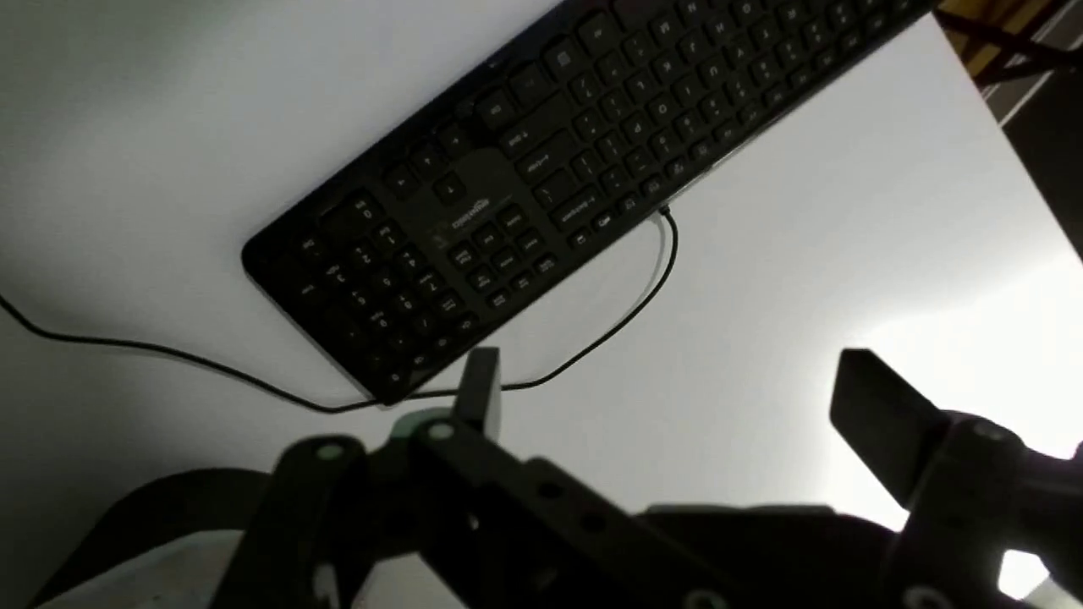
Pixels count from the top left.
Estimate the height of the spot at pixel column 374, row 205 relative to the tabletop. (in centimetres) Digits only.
1.6
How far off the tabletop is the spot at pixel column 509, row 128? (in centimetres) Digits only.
1.6
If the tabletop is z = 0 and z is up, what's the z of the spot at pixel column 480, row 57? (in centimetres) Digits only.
0.0
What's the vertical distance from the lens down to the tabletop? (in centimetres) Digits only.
37.3
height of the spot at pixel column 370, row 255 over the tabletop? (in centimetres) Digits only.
1.7
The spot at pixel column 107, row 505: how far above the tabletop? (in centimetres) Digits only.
0.0
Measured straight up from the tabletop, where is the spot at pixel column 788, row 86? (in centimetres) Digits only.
1.8
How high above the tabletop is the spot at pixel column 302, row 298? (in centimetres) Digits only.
1.6
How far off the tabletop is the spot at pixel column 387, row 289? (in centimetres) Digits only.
1.6
